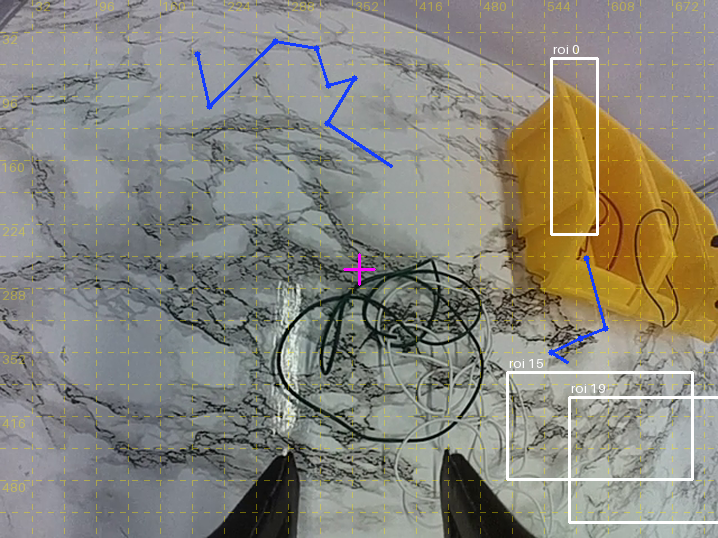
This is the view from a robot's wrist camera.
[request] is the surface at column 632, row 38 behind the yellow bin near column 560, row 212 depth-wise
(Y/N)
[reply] Y
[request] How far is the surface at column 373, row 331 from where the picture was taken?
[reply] 21cm
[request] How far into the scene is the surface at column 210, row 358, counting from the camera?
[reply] 17cm
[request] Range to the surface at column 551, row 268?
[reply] 25cm
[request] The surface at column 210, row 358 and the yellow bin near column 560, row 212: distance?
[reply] 24cm
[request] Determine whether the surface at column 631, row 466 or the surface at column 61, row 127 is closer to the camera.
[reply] the surface at column 61, row 127
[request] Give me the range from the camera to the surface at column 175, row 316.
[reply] 17cm
